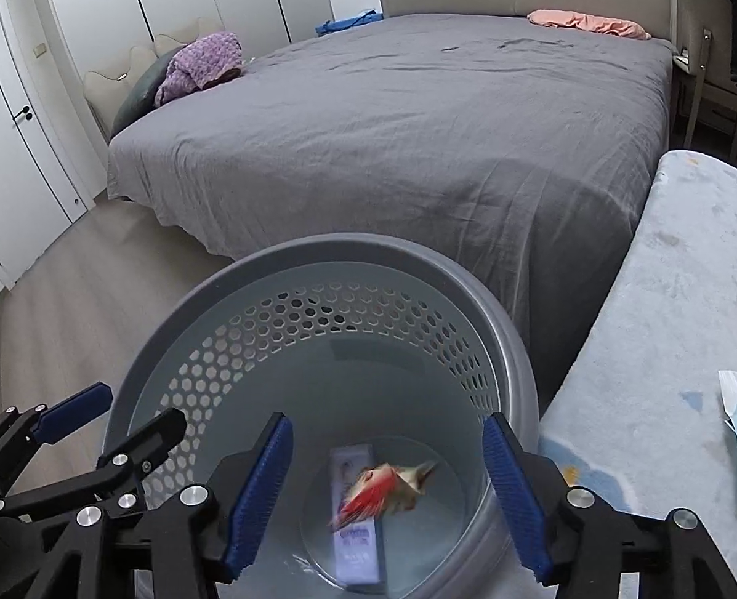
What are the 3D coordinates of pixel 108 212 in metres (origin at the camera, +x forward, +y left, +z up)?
(1.978, 1.671, 0.597)

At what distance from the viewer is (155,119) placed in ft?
3.343

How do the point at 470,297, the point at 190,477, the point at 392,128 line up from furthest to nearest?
the point at 392,128 → the point at 190,477 → the point at 470,297

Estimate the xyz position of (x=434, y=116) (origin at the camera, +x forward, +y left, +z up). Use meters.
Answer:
(0.363, -0.067, 0.194)

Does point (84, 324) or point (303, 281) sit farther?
point (84, 324)

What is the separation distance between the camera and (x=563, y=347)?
0.958 feet

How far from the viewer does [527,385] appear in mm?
153

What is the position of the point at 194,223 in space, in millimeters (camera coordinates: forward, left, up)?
(794, 398, 181)

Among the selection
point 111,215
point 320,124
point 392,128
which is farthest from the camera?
point 111,215

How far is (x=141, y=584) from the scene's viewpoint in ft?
0.396

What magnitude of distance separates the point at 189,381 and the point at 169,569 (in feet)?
0.810

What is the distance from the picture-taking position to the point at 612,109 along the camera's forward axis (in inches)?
13.79

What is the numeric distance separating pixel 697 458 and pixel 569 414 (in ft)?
0.257

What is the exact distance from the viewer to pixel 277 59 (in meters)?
1.301

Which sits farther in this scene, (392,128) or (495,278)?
(392,128)

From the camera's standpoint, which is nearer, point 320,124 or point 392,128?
point 392,128

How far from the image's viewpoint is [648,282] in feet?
0.675

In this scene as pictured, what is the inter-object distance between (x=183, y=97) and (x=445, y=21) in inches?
49.32

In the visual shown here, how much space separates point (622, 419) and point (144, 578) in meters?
0.255

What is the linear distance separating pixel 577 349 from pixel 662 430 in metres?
0.156

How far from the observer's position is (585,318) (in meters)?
0.280

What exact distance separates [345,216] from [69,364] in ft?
4.207

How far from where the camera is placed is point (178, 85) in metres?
1.222
